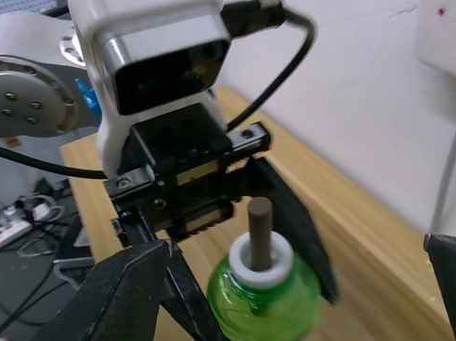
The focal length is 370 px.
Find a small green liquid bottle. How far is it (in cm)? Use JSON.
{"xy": [266, 310], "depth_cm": 13.1}
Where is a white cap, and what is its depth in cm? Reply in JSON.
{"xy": [281, 252], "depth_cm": 13.7}
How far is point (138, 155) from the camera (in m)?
0.155
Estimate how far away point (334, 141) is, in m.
0.486
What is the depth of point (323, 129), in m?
0.499
